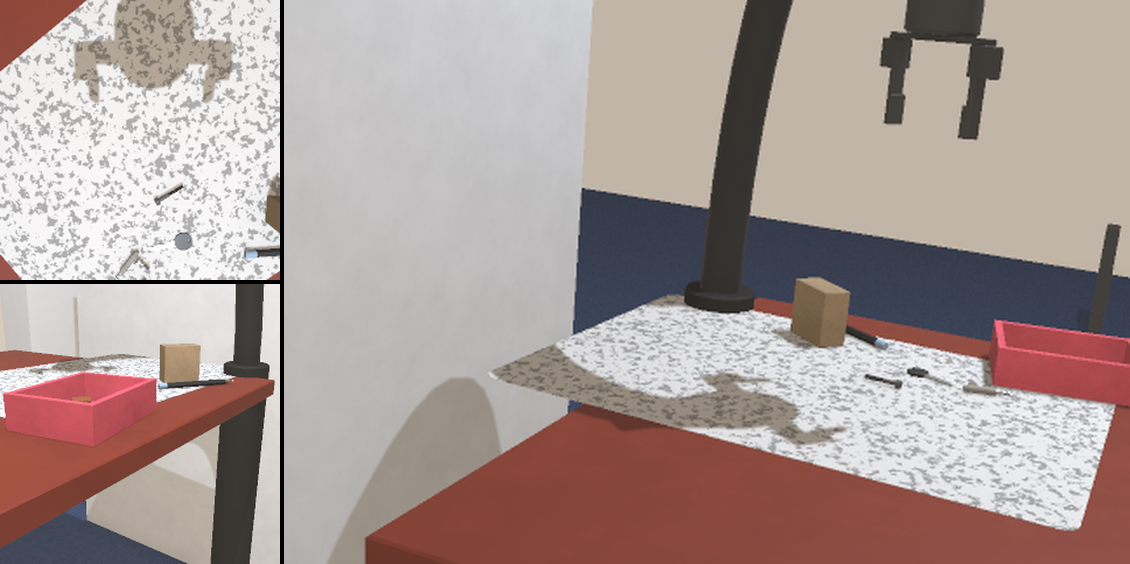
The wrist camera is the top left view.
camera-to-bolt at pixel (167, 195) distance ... 14.8 inches
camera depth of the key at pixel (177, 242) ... 15.0 inches
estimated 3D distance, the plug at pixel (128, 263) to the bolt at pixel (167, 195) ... 4.0 inches
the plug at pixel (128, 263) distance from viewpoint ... 14.9 inches
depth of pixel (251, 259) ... 15.0 inches
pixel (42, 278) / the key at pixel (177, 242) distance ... 7.2 inches
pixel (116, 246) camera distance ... 15.2 inches
